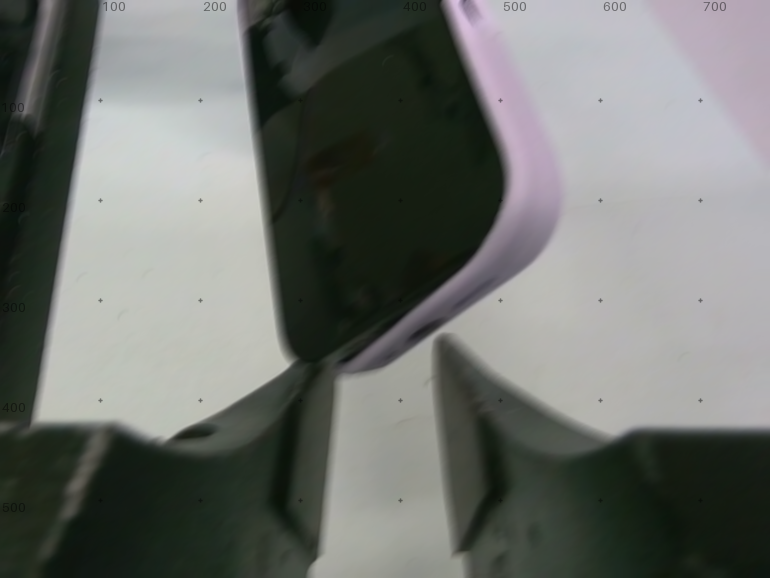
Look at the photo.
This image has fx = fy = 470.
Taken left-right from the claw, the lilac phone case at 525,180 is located 0.9 inches to the right.
